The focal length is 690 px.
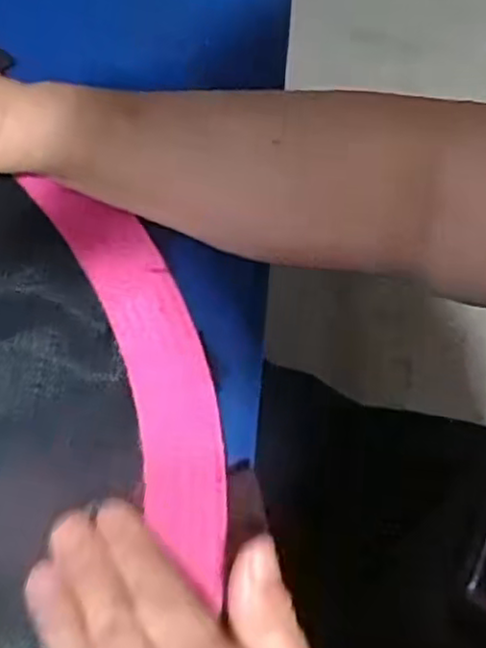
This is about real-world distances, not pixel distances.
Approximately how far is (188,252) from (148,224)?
2.7cm

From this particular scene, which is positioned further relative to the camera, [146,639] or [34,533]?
[34,533]

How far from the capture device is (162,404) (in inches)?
13.78

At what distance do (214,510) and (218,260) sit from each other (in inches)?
4.88

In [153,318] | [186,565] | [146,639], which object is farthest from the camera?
[153,318]

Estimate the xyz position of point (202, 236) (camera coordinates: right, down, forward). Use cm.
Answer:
(-2.1, -4.7, 36.1)

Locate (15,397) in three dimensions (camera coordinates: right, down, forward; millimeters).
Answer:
(-110, 33, 355)

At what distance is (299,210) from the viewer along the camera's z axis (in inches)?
13.36

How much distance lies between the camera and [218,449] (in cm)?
34.3

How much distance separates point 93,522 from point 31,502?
3.5 cm

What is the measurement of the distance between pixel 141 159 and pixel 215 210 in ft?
0.15

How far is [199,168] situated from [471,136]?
13.7cm

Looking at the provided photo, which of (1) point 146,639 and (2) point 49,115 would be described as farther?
(2) point 49,115

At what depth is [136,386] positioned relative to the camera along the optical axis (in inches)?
13.90

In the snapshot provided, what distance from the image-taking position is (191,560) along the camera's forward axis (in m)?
0.32

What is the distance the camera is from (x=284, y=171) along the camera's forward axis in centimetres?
33.3

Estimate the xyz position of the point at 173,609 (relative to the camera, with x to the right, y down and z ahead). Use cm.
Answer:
(-2.6, 10.7, 29.5)

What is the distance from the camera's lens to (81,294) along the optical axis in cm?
36.5

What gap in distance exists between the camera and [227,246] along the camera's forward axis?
36.2 cm

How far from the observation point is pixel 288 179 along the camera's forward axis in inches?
13.15

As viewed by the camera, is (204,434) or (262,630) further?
(204,434)

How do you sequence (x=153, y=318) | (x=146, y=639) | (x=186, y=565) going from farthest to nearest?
(x=153, y=318) → (x=186, y=565) → (x=146, y=639)

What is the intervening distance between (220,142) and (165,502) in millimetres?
168
